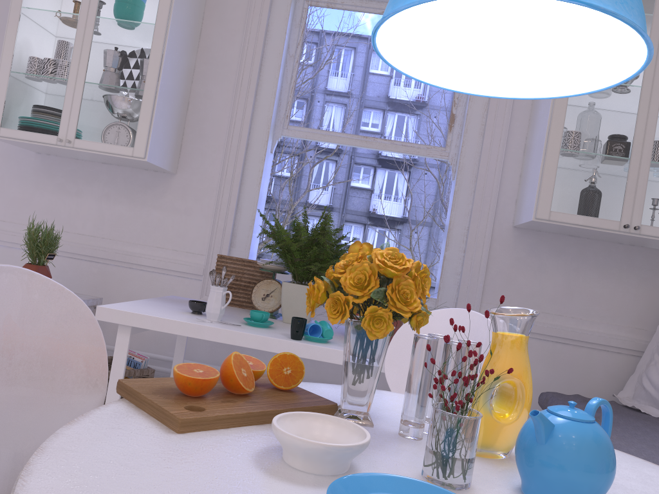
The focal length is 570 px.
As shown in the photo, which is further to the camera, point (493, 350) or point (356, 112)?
point (356, 112)

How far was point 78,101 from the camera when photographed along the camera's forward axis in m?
2.74

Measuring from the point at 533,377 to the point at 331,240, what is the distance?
1319 millimetres

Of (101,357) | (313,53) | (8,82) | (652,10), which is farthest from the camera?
(313,53)

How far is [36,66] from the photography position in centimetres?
276

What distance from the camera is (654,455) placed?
69.8 inches

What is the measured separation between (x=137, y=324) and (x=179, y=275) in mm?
1040

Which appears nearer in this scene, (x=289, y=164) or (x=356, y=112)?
(x=356, y=112)

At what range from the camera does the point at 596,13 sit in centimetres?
128

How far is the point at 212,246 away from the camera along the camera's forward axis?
3.05 m

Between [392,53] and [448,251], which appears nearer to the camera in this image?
[392,53]

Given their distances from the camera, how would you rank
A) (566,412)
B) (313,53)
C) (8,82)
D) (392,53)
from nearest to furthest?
1. (566,412)
2. (392,53)
3. (8,82)
4. (313,53)

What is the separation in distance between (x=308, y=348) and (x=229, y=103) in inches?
64.6

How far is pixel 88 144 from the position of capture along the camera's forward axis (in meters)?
2.73

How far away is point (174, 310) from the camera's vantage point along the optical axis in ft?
7.43

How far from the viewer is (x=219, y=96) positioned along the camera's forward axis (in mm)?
3081

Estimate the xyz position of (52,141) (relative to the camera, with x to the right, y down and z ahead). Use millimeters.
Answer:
(-1332, -509, 2744)

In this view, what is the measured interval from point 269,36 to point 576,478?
2.82m

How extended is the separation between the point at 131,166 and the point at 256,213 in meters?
0.72

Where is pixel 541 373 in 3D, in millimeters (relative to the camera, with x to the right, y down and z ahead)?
(1068, 637, 2875)

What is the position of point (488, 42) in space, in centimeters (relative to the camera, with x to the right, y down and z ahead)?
(41, -52, 146)

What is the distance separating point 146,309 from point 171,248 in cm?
94

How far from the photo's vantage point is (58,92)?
2.75 meters
